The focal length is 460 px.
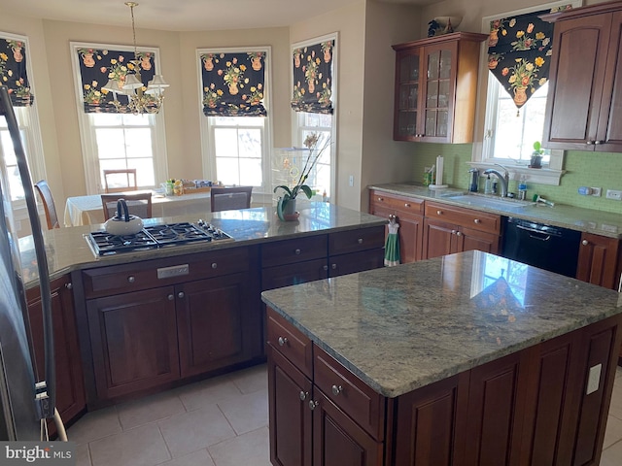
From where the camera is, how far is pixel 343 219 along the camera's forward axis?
3.23 meters

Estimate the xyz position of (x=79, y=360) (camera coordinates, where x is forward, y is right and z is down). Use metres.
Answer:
(2.39, -1.19, 0.66)

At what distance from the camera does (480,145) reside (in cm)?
453

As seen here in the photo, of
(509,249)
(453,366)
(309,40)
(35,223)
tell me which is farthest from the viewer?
(309,40)

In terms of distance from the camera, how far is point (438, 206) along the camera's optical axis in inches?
167

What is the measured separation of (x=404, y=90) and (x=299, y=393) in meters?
3.96

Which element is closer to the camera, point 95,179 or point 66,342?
point 66,342

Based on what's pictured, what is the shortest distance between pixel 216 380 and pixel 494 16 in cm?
390

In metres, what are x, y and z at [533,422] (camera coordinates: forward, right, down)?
(1.68, 0.81, 0.69)

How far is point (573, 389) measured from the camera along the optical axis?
1770 mm

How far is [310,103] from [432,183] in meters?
1.76

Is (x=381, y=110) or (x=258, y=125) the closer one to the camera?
(x=381, y=110)

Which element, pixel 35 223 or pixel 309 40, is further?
pixel 309 40

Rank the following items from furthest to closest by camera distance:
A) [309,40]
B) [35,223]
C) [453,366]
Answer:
[309,40] > [453,366] > [35,223]

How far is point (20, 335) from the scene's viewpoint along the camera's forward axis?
101 cm

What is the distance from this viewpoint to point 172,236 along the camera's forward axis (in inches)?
108

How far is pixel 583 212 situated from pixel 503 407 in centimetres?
260

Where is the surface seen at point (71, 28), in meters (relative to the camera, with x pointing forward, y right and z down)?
(5.40, -2.79, -2.38)

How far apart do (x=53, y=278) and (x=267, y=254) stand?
1146 millimetres

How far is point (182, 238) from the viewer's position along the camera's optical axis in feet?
8.78

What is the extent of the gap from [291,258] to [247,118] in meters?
3.76

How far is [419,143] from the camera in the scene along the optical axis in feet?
17.1

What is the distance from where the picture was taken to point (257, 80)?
5926 millimetres
